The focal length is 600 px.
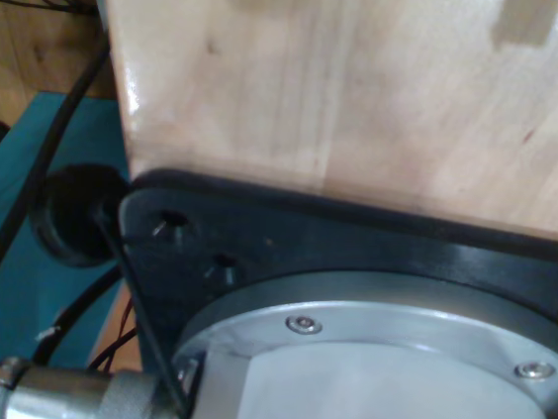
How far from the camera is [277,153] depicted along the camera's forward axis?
114 mm

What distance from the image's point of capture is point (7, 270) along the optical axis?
88.7 centimetres

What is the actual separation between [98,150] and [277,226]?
3.072 ft

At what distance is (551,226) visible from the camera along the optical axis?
0.385ft

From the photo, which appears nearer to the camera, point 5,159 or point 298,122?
point 298,122

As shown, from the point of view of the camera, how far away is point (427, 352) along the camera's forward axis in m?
0.14

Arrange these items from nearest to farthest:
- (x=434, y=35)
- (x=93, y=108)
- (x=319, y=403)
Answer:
(x=434, y=35) → (x=319, y=403) → (x=93, y=108)

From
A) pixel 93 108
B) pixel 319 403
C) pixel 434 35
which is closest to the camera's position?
pixel 434 35

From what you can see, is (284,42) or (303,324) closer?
(284,42)

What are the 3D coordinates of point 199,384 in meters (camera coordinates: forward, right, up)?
(0.146, -0.019, -0.043)

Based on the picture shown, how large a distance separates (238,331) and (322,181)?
48 mm

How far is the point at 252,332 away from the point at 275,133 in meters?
0.06

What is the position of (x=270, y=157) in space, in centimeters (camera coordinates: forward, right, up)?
(11.6, -0.2, 1.0)

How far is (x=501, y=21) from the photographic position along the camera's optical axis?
0.09 meters

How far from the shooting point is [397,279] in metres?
0.13

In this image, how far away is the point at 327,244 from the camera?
0.407 ft

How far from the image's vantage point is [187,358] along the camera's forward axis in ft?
0.51

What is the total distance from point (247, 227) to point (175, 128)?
2.5cm

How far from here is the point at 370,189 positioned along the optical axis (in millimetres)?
118

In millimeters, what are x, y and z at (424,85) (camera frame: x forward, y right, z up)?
(98, 23, 20)

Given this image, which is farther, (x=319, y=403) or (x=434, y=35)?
(x=319, y=403)

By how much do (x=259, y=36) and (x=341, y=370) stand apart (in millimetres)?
75
